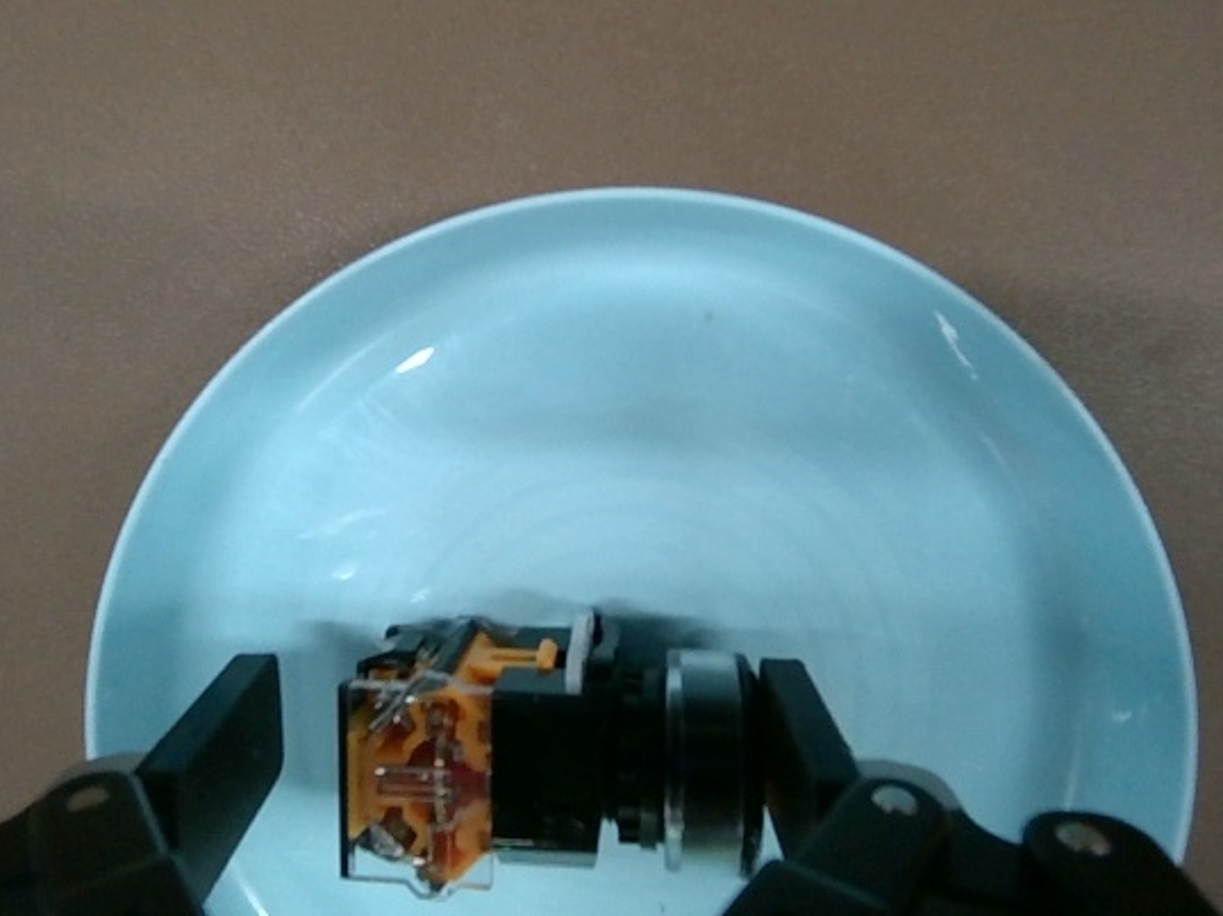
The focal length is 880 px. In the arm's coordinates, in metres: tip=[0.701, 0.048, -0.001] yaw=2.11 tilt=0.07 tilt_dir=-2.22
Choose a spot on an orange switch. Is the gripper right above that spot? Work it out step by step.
Orange switch: pixel (519, 758)
Where the gripper would land: (518, 713)
Gap right in the image ≈ 0.003 m
Gap up in the image ≈ 0.007 m (measured parallel to the ground, though from here the point appears below the landing spot)
Image right, in the arm's axes = (cos(yaw), sin(yaw)) = (cos(2.11), sin(2.11)) = (-0.513, 0.858)
Image up, in the arm's axes = (-sin(yaw), cos(yaw)) = (-0.858, -0.513)
Move = gap right × image right + gap up × image up = 0.003 × (-0.513, 0.858) + 0.007 × (-0.858, -0.513) = (-0.008, -0.001) m
New position = tip + move = (0.701, 0.048) + (-0.008, -0.001) = (0.693, 0.047) m
Distance to move = √((-0.008)² + (-0.001)²) = 0.008 m
Lined up (within 0.02 m)? 0.008 < 0.02, so yes
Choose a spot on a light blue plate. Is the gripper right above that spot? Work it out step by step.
Light blue plate: pixel (655, 394)
Where the gripper would land: (518, 713)
Gap right in the image ≈ 0.026 m
Gap up in the image ≈ 0.060 m
Image right, in the arm's axes = (cos(yaw), sin(yaw)) = (cos(2.11), sin(2.11)) = (-0.513, 0.858)
Image up, in the arm's axes = (-sin(yaw), cos(yaw)) = (-0.858, -0.513)
Move = gap right × image right + gap up × image up = 0.026 × (-0.513, 0.858) + 0.060 × (-0.858, -0.513) = (-0.065, -0.008) m
New position = tip + move = (0.701, 0.048) + (-0.065, -0.008) = (0.636, 0.040) m
Distance to move = √((-0.065)² + (-0.008)²) = 0.065 m
Lined up (within 0.02 m)? 0.065 ≥ 0.02, so no
